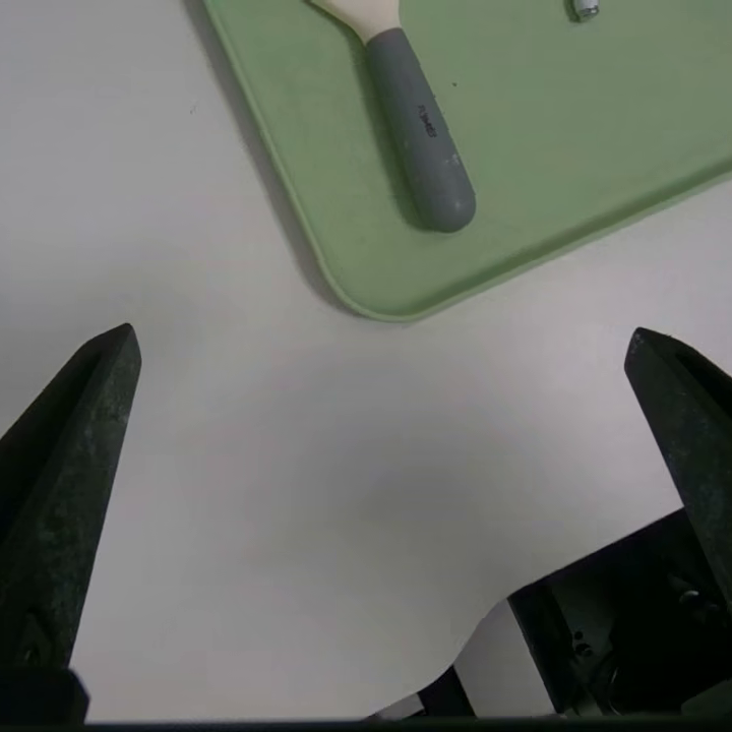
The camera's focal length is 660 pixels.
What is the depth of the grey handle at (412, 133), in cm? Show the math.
Actual span: about 2.2 cm
Opposite edges: (394, 141), (444, 121)
Span in pixels = sqrt((444 - 394)^2 + (141 - 121)^2) = 54 px
Depth = focal length * actual span / span in pixels = 660 * 2.2 / 54 = 26.9 cm
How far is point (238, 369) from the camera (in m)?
0.287
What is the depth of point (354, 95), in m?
0.280
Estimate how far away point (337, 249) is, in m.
0.286
